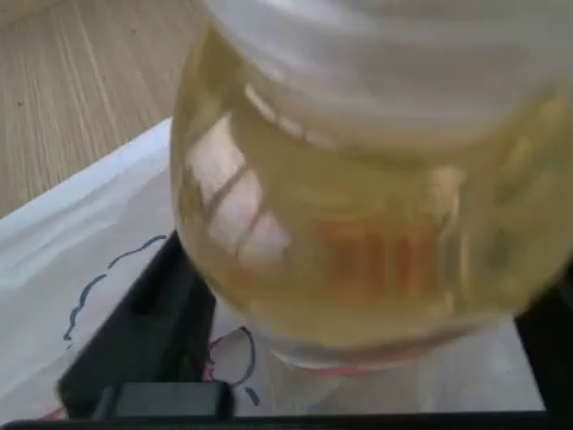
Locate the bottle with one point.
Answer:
(380,204)

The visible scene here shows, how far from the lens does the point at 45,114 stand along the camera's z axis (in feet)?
1.048

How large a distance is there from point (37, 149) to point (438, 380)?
1.005 feet

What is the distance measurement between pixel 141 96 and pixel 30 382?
0.670 feet

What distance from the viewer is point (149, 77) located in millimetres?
320

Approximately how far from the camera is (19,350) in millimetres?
219

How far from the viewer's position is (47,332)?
0.222 meters

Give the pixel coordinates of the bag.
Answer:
[45,287]

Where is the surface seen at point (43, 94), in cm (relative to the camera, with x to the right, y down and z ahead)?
(-19.6, -9.8, 33.3)

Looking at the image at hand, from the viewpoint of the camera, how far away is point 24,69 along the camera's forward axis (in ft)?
1.170

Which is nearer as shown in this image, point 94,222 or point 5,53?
point 94,222

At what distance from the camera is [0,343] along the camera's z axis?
220mm

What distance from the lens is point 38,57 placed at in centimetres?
36.3

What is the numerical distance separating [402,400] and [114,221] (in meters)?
0.194

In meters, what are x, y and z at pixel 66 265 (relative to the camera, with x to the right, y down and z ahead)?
(-0.129, 0.030, 0.241)

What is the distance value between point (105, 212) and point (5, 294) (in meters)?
0.069

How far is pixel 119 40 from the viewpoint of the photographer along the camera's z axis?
354mm

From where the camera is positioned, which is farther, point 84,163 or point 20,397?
point 84,163

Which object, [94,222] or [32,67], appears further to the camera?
[32,67]
